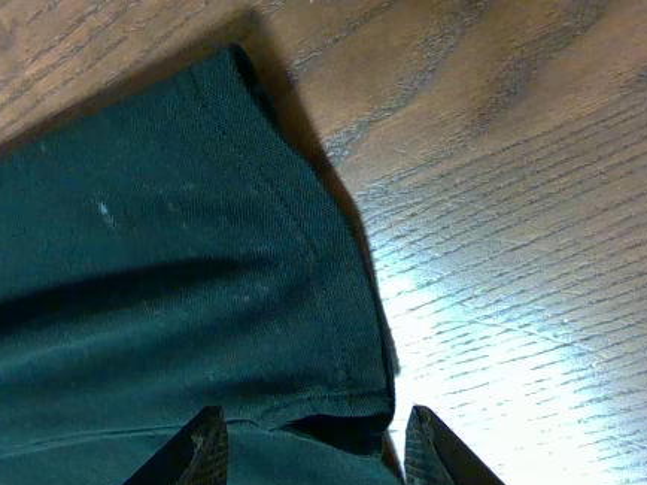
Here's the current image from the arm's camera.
For the fingertips to be even with the dark fabric at (x=111, y=285), the arm must advance 98 millimeters.
With respect to the gripper tips, the lateral displacement of the dark fabric at (x=111, y=285) is 82 millimeters to the left.
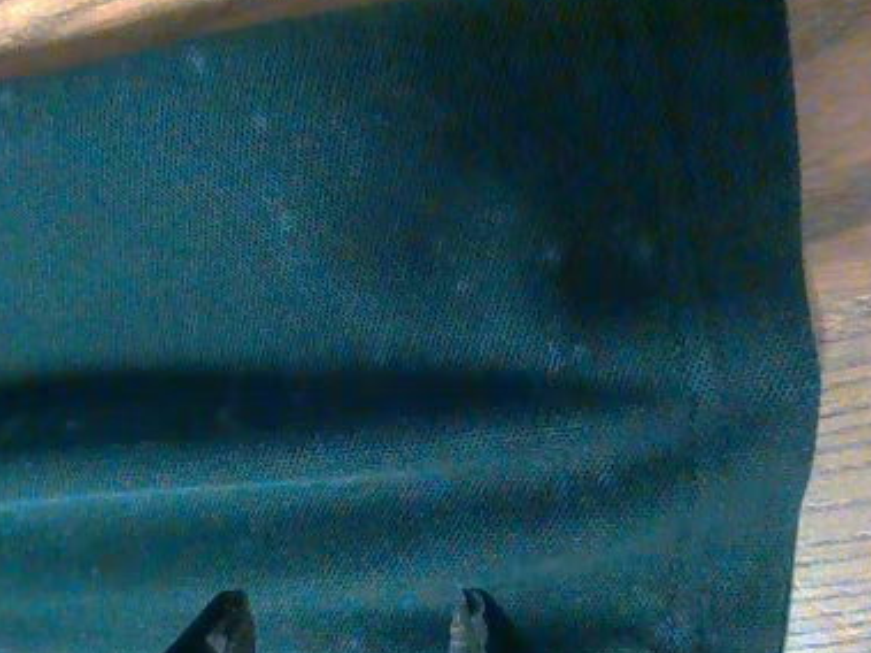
For the fingertips to be even with the dark fabric at (x=293, y=311), the arm must advance 58 millimeters.
With respect to the gripper tips, the lateral displacement of the dark fabric at (x=293, y=311) is 11 millimeters to the left.
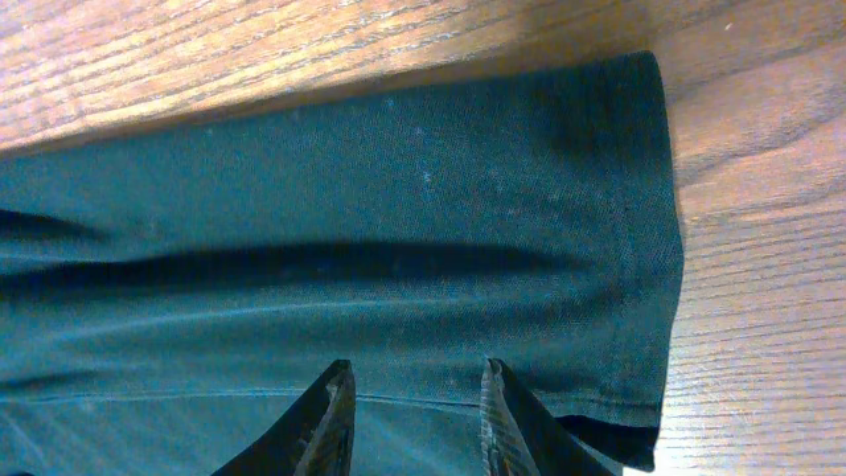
For the fingertips to be even with the dark fabric at (x=410, y=232), the arm must advance 79 millimeters.
With respect to the gripper tips, the lateral displacement of the dark fabric at (x=410, y=232) is 4 millimeters to the left.
